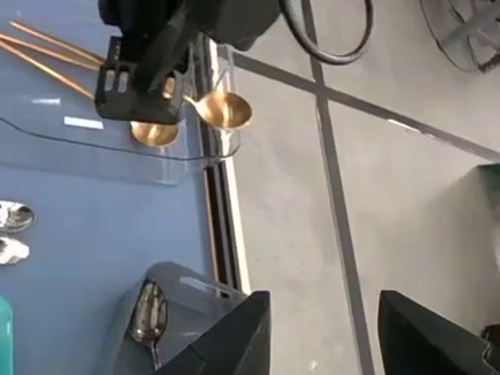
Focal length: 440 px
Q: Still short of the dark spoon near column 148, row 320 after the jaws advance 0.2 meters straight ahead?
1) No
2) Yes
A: 2
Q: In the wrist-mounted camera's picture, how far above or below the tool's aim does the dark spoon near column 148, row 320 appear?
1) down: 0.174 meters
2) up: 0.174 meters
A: 1
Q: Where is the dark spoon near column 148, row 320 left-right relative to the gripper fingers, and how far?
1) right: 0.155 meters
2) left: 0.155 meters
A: 2
